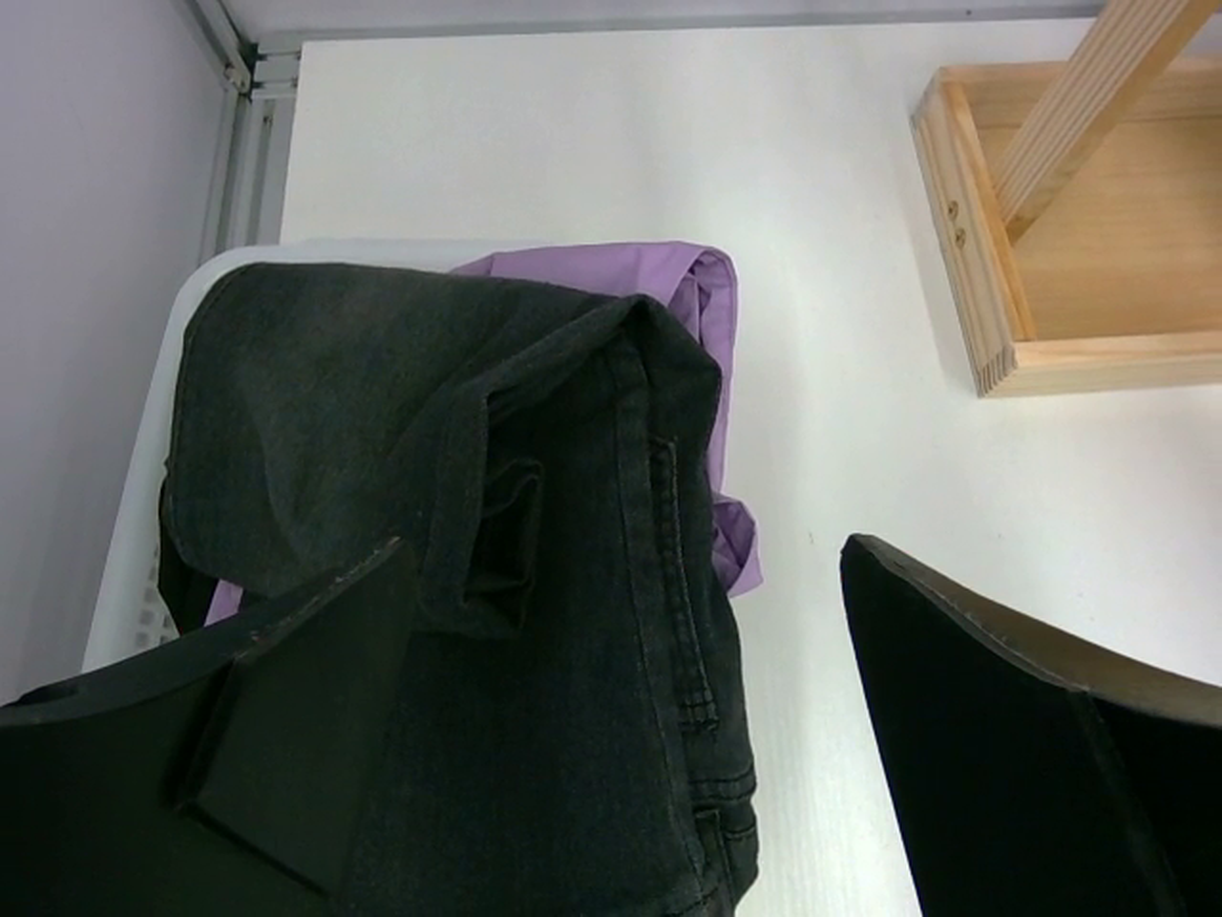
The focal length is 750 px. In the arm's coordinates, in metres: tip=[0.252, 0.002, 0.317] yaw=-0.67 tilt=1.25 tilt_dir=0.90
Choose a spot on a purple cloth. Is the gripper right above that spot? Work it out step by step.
Purple cloth: pixel (697, 306)
Spot straight below the gripper: (623, 648)
Error right in the picture: about 0.031 m
Error up in the picture: about 0.142 m
Picture right, in the arm's axes = (cos(yaw), sin(yaw)) = (cos(-0.67), sin(-0.67)) = (0.784, -0.621)
Picture up, in the arm's axes = (-sin(yaw), cos(yaw)) = (0.621, 0.784)
Move = error right * picture right + error up * picture up = 0.031 * (0.784, -0.621) + 0.142 * (0.621, 0.784) = (0.112, 0.092) m
New position = tip + move = (0.252, 0.002) + (0.112, 0.092) = (0.364, 0.094) m
Length of the move = sqrt(0.112^2 + 0.092^2) = 0.145 m
Lined up (within 0.02 m)? 0.145 >= 0.02, so no
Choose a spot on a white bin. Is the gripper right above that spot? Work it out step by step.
White bin: pixel (144, 535)
Spot straight below the gripper: (623, 648)
Error right in the picture: about -0.219 m
Error up in the picture: about 0.055 m
Picture right, in the arm's axes = (cos(yaw), sin(yaw)) = (cos(-0.67), sin(-0.67)) = (0.784, -0.621)
Picture up, in the arm's axes = (-sin(yaw), cos(yaw)) = (0.621, 0.784)
Move = error right * picture right + error up * picture up = -0.219 * (0.784, -0.621) + 0.055 * (0.621, 0.784) = (-0.138, 0.179) m
New position = tip + move = (0.252, 0.002) + (-0.138, 0.179) = (0.114, 0.181) m
Length of the move = sqrt((-0.138)^2 + 0.179^2) = 0.226 m
Lined up (within 0.02 m)? 0.226 >= 0.02, so no
